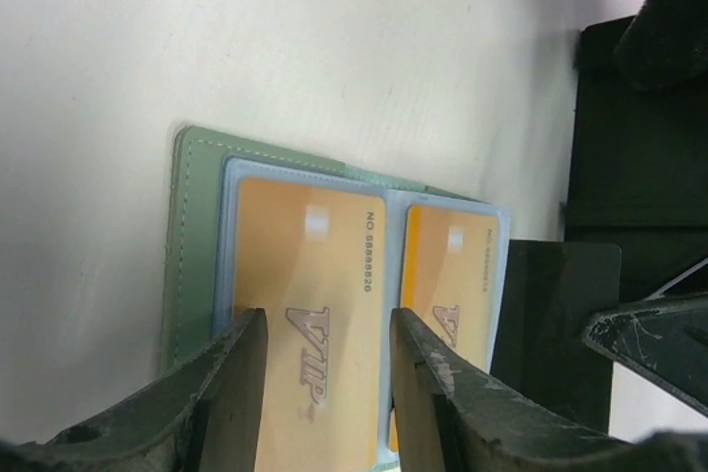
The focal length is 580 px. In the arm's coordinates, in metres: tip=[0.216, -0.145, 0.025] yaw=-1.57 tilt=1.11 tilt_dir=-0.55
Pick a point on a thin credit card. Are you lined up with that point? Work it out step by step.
Thin credit card: pixel (310, 228)
Where the gripper would land if lowered straight down: (287, 317)
Error right in the picture ≈ 0.009 m
Error up in the picture ≈ 0.025 m
Picture right, in the arm's axes = (cos(yaw), sin(yaw)) = (cos(-1.57), sin(-1.57)) = (0.001, -1.000)
Picture up, in the arm's axes = (-sin(yaw), cos(yaw)) = (1.000, 0.001)
Move = error right · picture right + error up · picture up = 0.009 · (0.001, -1.000) + 0.025 · (1.000, 0.001) = (0.025, -0.009) m
New position = tip + move = (0.216, -0.145) + (0.025, -0.009) = (0.241, -0.154) m
Length of the move = √(0.025² + (-0.009)²) = 0.027 m
Lined up (within 0.02 m)? 0.027 ≥ 0.02, so no
